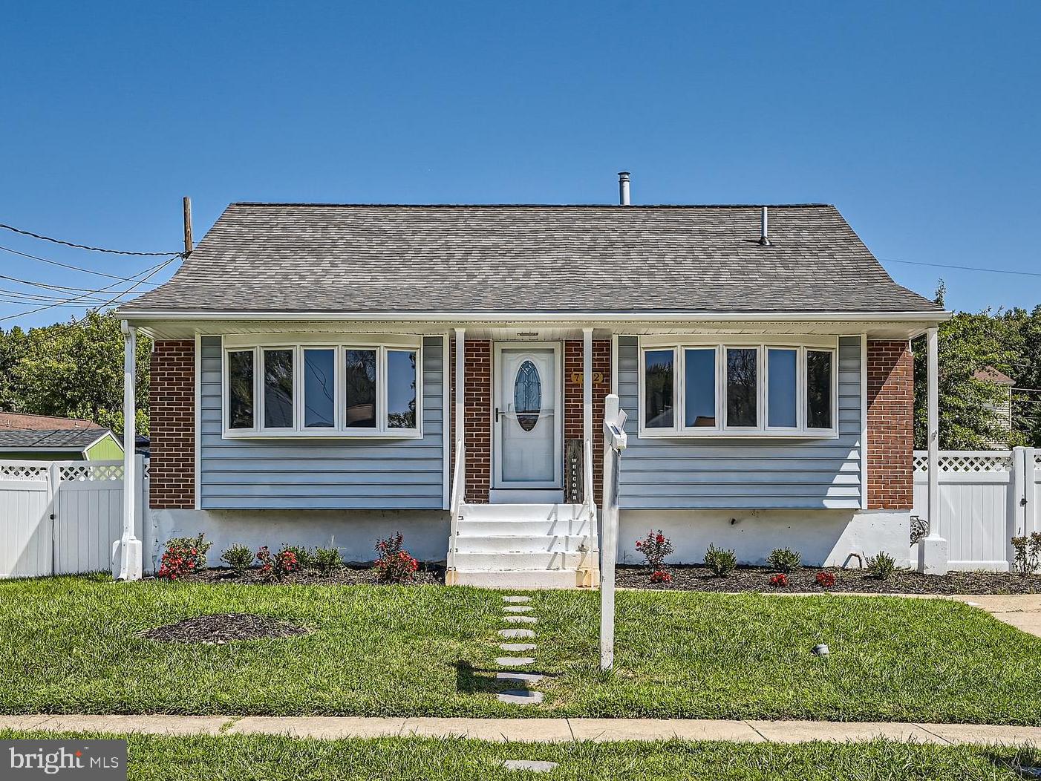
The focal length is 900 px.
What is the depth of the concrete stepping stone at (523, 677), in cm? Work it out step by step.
Opposite edges: (496, 676), (543, 678)
Real size ≈ 34.6 cm
Size in the image = √((543 - 496)² + (678 - 676)²) = 47 px
Distance = focal length × real size / size in the image = 900 × 34.6 / 47 = 662.6 cm
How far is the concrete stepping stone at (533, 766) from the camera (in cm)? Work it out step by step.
Opposite edges: (502, 765), (556, 767)
Real size ≈ 28.8 cm
Size in the image = √((556 - 502)² + (767 - 765)²) = 54 px
Distance = focal length × real size / size in the image = 900 × 28.8 / 54 = 480.0 cm
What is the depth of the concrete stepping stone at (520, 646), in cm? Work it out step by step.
Opposite edges: (501, 647), (536, 647)
Real size ≈ 29.4 cm
Size in the image = 536 - 501 = 35 px
Distance = focal length × real size / size in the image = 900 × 29.4 / 35 = 756.0 cm
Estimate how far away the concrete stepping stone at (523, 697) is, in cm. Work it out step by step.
Opposite edges: (497, 695), (542, 699)
Real size ≈ 30.9 cm
Size in the image = √((542 - 497)² + (699 - 695)²) = 45 px
Distance = focal length × real size / size in the image = 900 × 30.9 / 45 = 618.0 cm
